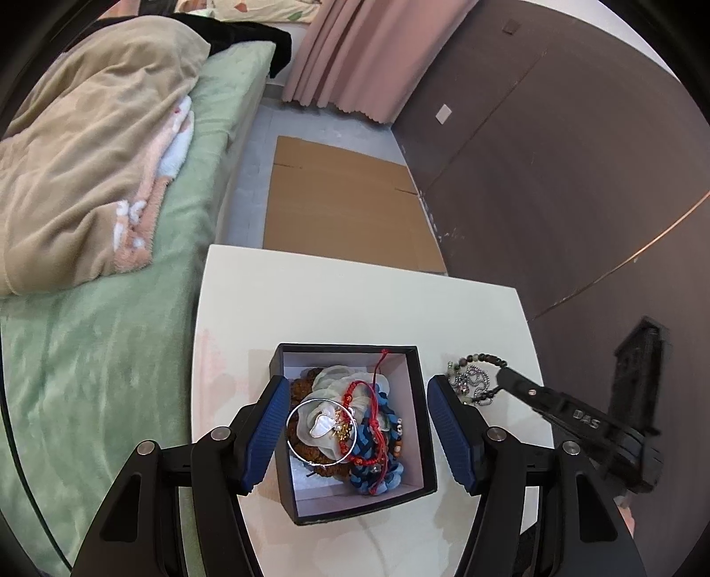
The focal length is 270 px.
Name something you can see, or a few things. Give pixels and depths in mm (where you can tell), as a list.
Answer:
- white table (337,302): 263 mm
- black box (417,426): 190 mm
- red cord bracelet (368,399)
- thin silver bangle (321,430)
- green bed (89,355)

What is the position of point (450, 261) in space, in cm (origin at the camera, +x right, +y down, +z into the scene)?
(37.0, -18.5, 102.9)

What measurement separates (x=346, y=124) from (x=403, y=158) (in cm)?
38.4

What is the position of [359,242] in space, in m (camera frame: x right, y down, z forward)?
(0.007, -0.230, 0.931)

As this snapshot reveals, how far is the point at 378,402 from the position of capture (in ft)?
0.656

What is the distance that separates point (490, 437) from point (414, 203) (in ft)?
4.054

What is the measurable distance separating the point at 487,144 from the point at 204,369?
1.104 meters

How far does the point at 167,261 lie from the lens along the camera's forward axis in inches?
8.41

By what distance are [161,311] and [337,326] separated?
0.535 ft

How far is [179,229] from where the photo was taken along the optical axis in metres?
0.234

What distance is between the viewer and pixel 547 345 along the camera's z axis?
2.069 feet

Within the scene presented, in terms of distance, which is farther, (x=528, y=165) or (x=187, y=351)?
(x=528, y=165)

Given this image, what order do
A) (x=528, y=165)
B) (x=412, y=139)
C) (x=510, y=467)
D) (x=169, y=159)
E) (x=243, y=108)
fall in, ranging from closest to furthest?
(x=510, y=467) → (x=169, y=159) → (x=243, y=108) → (x=528, y=165) → (x=412, y=139)

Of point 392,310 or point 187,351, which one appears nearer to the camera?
point 187,351

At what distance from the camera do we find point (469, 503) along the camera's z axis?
21.9 centimetres

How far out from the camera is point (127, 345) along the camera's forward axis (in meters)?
0.166

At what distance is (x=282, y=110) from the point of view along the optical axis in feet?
3.790

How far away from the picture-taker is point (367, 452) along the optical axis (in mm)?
179
